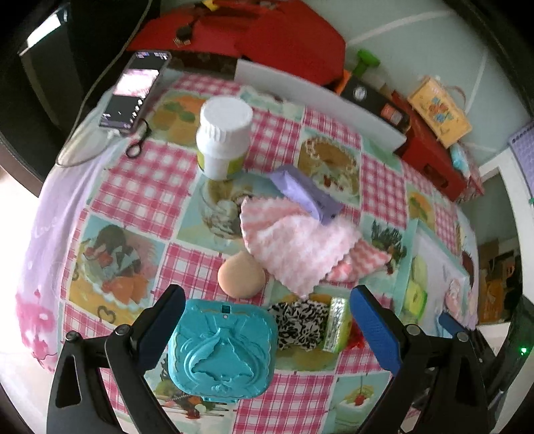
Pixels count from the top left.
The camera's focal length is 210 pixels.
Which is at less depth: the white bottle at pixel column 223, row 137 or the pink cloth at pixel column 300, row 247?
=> the white bottle
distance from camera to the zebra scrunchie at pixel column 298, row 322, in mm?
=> 186 mm
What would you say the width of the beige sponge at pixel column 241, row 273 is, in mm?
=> 50 mm
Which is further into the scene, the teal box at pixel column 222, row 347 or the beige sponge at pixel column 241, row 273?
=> the beige sponge
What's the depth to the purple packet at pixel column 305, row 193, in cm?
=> 22.9 cm
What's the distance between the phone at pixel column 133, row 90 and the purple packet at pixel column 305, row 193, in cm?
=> 31.4 cm
